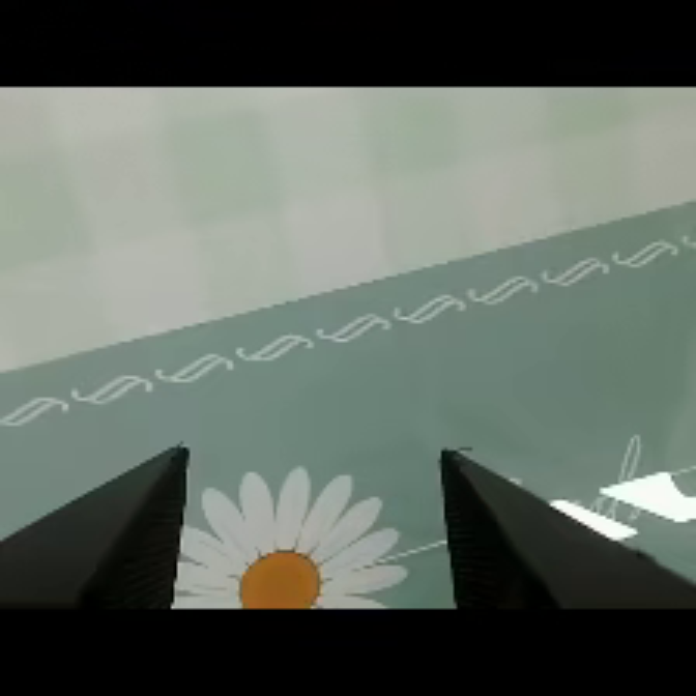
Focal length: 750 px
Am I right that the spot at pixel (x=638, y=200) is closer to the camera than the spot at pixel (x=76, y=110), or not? nope
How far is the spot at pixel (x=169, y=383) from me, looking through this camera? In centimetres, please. 30.4 cm
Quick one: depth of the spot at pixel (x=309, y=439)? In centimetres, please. 32.4 cm
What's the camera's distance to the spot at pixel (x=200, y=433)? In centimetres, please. 31.2 cm
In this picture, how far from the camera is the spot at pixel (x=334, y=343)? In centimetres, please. 31.5 cm
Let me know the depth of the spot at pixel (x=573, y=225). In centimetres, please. 32.4 cm
